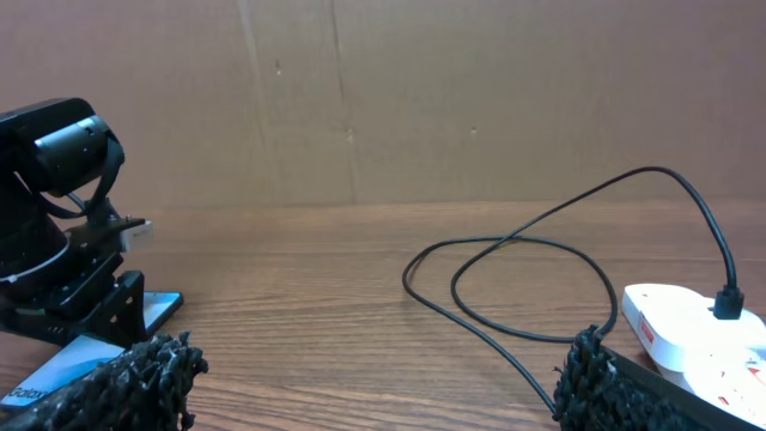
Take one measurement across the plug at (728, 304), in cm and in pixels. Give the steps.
Physical span ≈ 2.3 cm
Endpoints: (728, 286), (728, 319)
Span in the image = 319 - 286 = 33 px
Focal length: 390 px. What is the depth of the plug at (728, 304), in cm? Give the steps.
Depth = focal length * physical span / span in the image = 390 * 2.3 / 33 = 27.2 cm
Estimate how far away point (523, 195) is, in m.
0.599
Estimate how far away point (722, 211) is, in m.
0.506
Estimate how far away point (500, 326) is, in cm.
35.5
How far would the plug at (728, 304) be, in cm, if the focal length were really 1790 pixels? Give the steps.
Depth = focal length * physical span / span in the image = 1790 * 2.3 / 33 = 124.8 cm
